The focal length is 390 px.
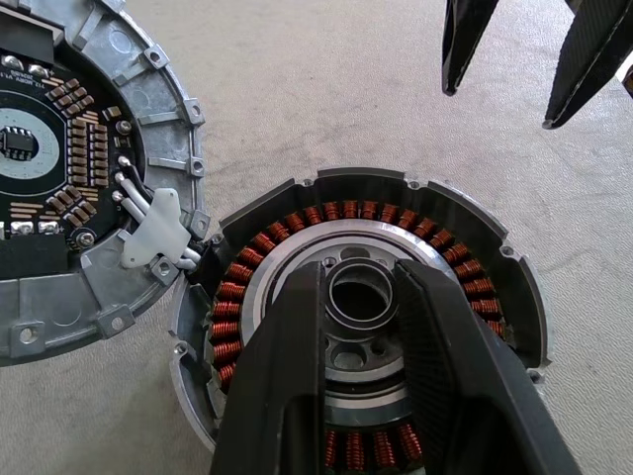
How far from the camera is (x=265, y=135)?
0.624ft

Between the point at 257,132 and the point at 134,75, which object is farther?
the point at 257,132

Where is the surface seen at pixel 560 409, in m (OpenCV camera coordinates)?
(0.067, 0.047, 0.106)

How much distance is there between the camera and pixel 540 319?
91 millimetres

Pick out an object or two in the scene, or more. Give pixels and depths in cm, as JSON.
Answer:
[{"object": "motor housing", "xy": [366, 328], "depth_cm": 9.9}, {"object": "lid", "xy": [69, 168], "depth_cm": 8.9}]

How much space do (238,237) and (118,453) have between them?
2.76 inches

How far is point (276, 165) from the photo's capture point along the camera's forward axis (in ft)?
0.580

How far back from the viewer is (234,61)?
233mm

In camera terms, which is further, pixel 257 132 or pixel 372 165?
pixel 257 132

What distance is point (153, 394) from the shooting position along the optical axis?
11.8 cm

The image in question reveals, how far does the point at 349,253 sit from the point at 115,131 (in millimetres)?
70

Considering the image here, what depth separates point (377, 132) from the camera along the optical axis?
0.183 meters

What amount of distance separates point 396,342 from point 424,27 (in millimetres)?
213

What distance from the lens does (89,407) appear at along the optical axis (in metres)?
0.117

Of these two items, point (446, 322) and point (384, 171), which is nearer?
point (446, 322)

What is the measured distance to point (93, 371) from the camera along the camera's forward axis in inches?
4.87

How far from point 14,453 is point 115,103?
0.342 ft

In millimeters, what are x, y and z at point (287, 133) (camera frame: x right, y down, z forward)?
(-15, -51, 189)
